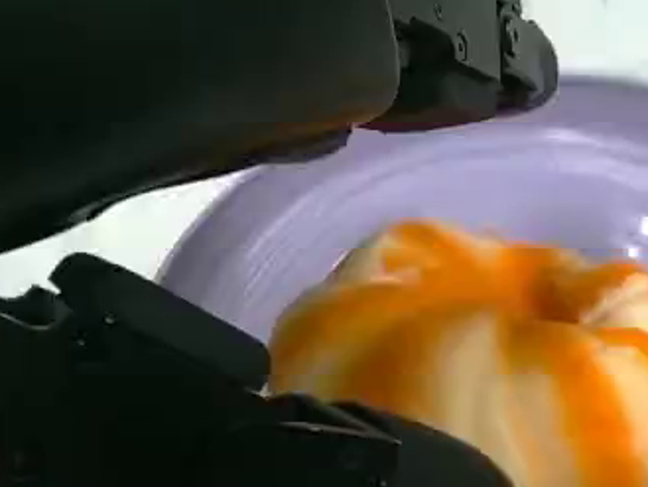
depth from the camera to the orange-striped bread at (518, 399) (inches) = 5.5
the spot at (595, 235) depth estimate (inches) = 8.7
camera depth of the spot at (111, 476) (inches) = 3.6
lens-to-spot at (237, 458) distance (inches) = 3.8
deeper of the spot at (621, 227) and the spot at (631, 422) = spot at (621, 227)
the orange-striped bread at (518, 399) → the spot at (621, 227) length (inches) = 4.0
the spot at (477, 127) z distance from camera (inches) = 10.1
